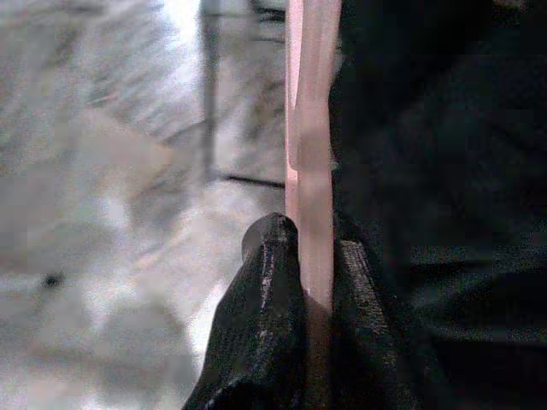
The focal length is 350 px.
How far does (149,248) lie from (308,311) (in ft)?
2.648

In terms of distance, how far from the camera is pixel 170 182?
89.7cm

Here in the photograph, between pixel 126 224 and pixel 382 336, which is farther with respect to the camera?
pixel 126 224

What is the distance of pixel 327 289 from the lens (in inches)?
2.58

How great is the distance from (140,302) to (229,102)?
0.633 m

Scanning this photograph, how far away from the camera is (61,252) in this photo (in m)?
0.797

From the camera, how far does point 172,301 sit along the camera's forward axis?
75.2 cm

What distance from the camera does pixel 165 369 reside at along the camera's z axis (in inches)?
26.68

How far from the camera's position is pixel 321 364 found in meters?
0.063

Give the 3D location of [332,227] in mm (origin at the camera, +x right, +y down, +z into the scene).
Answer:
(12, 5, 69)

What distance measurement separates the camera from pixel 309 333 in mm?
63

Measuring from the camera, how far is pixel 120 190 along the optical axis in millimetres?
872

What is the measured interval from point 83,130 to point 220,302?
3.414 feet

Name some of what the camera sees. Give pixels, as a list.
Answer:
- pink plastic hanger (310, 128)

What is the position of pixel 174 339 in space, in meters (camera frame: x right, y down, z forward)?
(-0.202, 0.283, 0.709)

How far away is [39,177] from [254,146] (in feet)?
1.812

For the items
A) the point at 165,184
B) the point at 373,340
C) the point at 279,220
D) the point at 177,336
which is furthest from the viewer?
the point at 165,184
